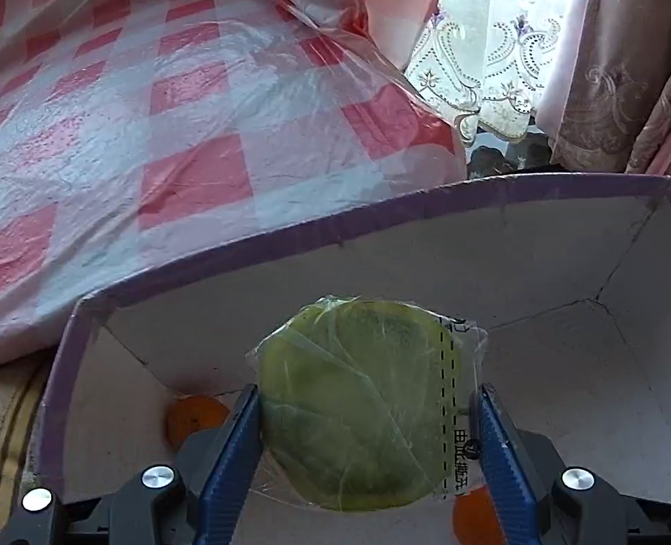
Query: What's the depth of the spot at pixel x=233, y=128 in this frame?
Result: 22.3 centimeters
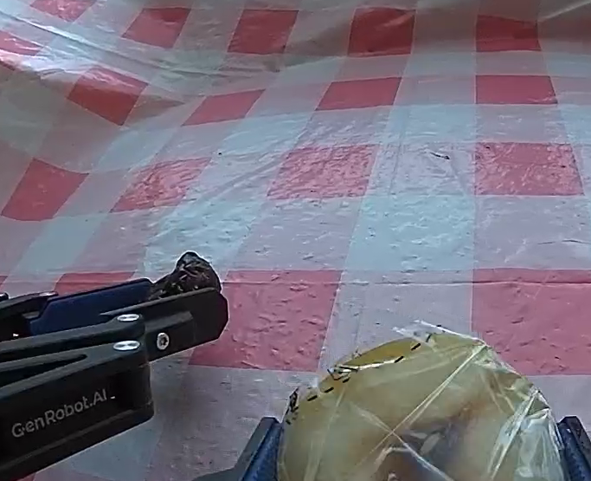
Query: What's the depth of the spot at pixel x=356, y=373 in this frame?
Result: 11.8 centimeters
